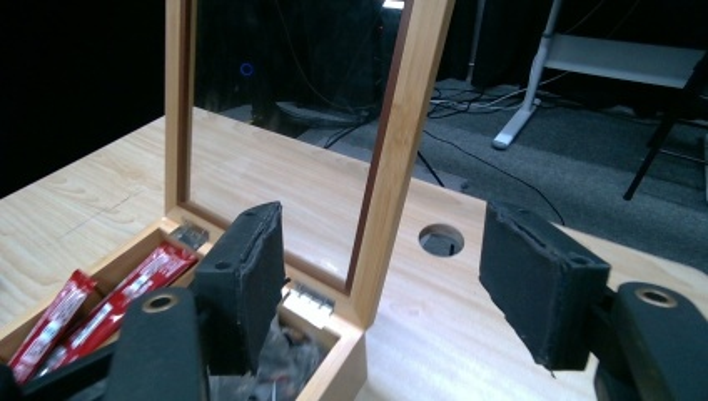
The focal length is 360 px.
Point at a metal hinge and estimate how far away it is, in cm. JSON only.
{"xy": [306, 303], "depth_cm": 26.7}
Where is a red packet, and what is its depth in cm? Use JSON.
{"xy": [50, 328], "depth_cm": 26.3}
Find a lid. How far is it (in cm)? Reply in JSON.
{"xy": [251, 126], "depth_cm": 28.3}
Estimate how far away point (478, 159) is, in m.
1.60
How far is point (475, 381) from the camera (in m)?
0.29
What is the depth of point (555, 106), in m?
1.89
